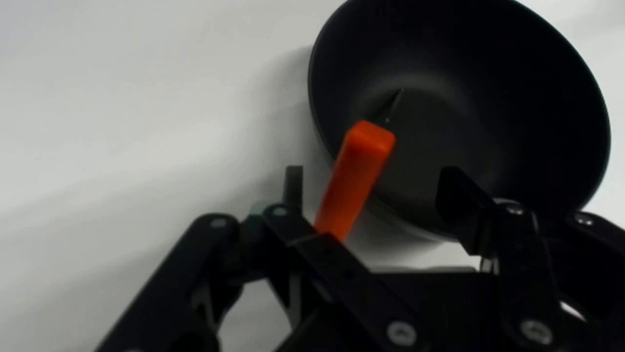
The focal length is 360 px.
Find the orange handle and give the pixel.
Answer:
[354,176]

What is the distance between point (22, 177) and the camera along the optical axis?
0.731 feet

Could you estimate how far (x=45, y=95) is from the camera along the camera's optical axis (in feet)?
0.830

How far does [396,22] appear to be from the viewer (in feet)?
0.857

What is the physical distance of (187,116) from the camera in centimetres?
26.1

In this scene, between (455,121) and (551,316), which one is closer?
(551,316)

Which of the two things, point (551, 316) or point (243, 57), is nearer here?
point (551, 316)

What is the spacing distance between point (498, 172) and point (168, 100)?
24.4 centimetres

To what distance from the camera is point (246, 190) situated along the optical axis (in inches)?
9.42

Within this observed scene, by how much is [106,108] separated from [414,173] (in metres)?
0.223

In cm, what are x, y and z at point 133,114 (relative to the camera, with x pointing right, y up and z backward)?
(-12.9, 4.5, -25.6)

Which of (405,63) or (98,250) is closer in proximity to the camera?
(98,250)

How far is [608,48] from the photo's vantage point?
36.5 centimetres

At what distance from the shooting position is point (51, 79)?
0.260m

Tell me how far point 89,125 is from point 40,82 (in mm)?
54

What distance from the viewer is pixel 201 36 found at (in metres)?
0.299

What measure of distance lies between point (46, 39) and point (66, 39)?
1.3 cm

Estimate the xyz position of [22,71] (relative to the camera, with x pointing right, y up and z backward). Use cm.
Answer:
(-21.1, 7.7, -25.9)
